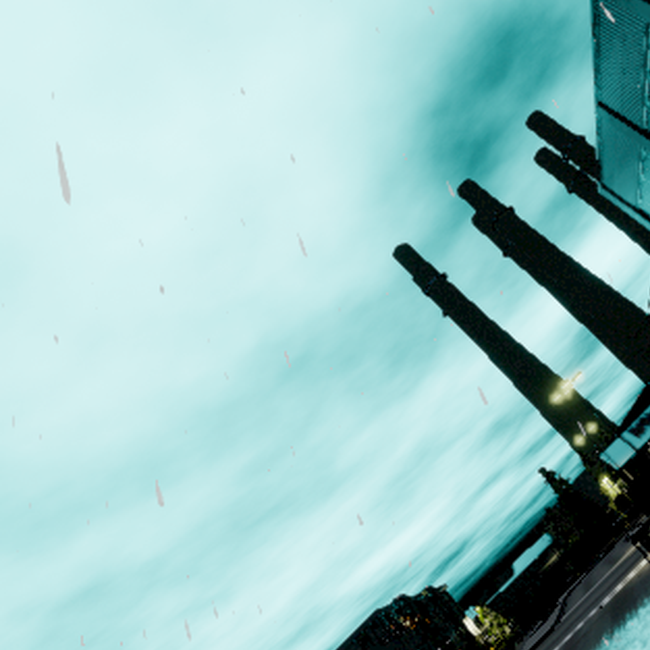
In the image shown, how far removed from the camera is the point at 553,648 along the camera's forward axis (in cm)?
4054

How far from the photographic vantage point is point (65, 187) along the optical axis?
2.34 meters

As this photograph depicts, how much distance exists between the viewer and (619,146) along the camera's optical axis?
30077 mm

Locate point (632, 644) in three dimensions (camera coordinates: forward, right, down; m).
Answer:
(19.15, 9.14, 9.36)

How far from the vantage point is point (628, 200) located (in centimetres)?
3422

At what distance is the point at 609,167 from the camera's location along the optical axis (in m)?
32.8

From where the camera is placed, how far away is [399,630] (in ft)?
187

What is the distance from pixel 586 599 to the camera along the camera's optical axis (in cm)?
5372

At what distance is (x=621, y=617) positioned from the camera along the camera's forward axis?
2600 centimetres
